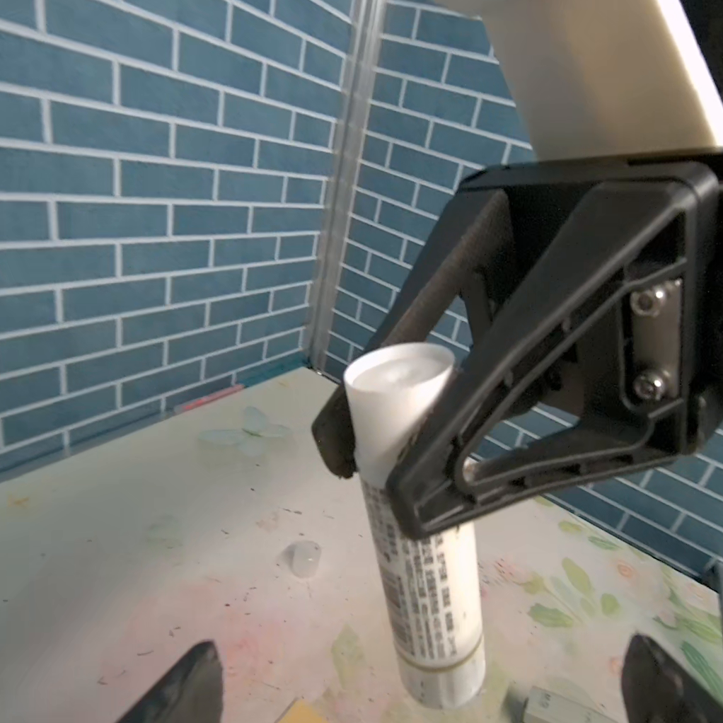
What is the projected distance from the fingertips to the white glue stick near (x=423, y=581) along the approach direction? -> 0.7 inches
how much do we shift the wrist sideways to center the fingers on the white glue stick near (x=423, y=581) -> 0.1 inches right
